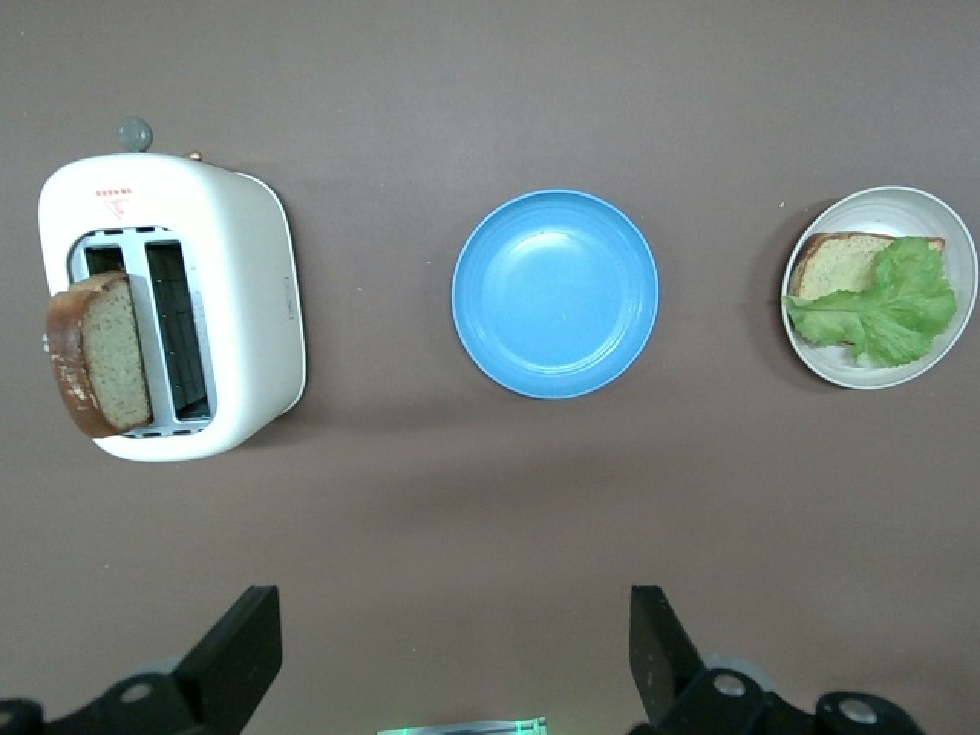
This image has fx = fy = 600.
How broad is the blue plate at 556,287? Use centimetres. Around 19.8 cm
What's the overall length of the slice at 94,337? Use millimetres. Around 101 mm
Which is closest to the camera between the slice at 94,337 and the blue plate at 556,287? The slice
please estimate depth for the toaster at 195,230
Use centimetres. Around 41.1 cm
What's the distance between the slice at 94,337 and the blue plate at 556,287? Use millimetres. Around 383 mm
